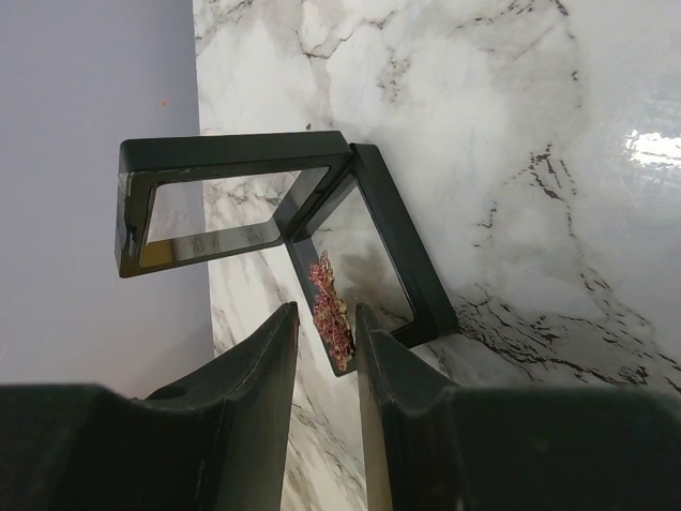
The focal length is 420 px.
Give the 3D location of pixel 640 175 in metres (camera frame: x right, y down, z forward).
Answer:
(0.061, -0.016, 0.084)

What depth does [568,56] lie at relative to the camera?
0.091m

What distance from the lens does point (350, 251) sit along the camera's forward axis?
17.1 cm

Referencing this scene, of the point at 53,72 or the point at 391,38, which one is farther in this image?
the point at 53,72

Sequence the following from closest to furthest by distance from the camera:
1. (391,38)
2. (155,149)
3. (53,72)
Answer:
(155,149) → (391,38) → (53,72)

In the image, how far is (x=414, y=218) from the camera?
5.42 inches

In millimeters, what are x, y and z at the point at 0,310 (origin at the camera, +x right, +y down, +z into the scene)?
(-238, 38, 292)

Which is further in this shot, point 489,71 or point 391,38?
point 391,38

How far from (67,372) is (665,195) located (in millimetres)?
393

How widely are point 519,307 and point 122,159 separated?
0.109 metres

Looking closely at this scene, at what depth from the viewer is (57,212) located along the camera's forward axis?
0.291 metres

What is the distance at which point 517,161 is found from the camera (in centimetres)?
10.5

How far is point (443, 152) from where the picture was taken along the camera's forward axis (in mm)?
124

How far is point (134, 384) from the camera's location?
37.0cm

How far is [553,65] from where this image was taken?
0.310ft

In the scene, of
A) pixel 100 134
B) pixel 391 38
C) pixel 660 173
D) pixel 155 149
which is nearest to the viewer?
pixel 660 173

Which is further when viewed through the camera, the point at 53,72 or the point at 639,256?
the point at 53,72

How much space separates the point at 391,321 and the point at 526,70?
0.306ft

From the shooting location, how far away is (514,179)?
0.351ft

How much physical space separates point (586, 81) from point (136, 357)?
37.7 centimetres

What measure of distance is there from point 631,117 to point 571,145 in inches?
0.49

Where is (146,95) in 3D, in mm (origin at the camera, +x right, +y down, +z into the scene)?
(-137, -113, 296)

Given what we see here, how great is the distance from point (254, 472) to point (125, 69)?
0.965ft
